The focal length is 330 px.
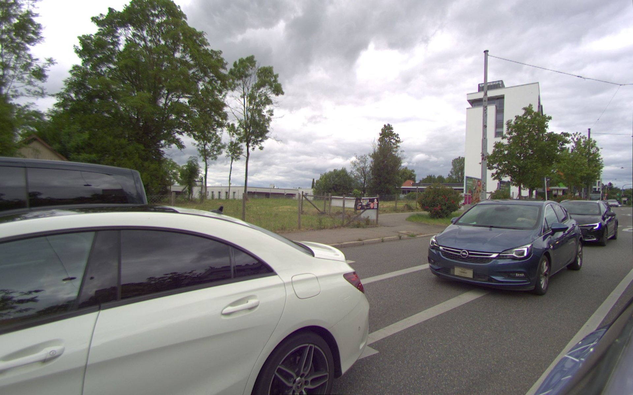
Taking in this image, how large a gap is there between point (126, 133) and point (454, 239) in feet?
75.8

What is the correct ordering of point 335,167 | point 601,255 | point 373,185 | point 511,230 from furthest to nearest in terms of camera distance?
point 373,185
point 335,167
point 601,255
point 511,230

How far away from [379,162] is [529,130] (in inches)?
1312

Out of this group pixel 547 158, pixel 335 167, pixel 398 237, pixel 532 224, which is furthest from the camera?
pixel 335 167

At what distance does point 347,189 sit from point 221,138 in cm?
2487

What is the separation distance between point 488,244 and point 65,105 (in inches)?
1017

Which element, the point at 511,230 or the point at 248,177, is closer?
the point at 511,230

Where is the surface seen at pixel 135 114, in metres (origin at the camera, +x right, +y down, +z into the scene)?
(-12.10, -5.24, 22.34)

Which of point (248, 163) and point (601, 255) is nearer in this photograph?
point (601, 255)

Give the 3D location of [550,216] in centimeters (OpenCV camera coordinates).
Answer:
(411, 38, 564)

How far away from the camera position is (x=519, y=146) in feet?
83.6

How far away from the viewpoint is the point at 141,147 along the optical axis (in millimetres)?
22877

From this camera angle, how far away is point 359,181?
60233 mm

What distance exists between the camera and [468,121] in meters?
74.3

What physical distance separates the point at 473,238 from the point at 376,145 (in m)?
57.8

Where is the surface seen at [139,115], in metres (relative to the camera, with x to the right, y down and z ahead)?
(-11.99, -5.23, 22.79)

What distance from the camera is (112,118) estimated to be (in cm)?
2408

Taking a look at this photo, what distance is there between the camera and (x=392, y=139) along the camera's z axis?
61.9 m

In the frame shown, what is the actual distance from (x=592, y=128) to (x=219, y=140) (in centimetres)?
5165

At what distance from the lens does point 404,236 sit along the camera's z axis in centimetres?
1163

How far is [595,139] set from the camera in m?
42.9

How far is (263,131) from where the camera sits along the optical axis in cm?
3130
